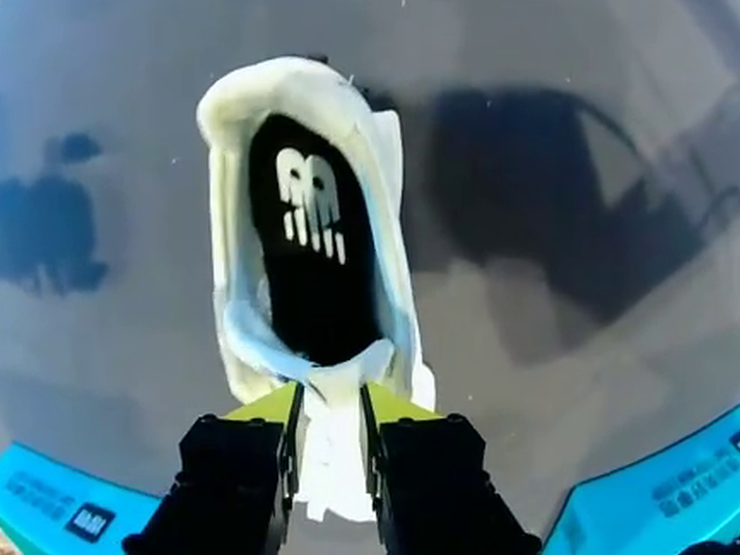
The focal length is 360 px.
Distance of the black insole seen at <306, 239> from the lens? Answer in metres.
~0.182 m

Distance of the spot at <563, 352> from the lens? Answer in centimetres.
~24.1 cm

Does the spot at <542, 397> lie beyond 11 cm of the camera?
Yes

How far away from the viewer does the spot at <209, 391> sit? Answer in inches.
~10.1 in

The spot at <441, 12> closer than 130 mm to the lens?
No

